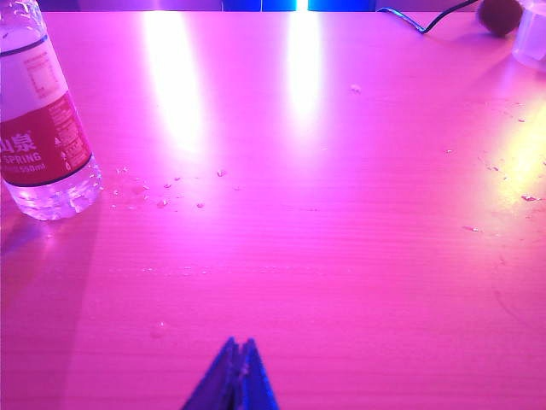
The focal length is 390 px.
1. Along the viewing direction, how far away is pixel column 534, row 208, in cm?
31.0
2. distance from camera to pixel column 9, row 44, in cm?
22.9
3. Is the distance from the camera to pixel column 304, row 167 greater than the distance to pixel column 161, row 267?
Yes
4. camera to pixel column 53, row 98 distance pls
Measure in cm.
25.9
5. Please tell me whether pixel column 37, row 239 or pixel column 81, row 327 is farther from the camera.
pixel column 37, row 239
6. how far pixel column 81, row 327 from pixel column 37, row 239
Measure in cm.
9.7
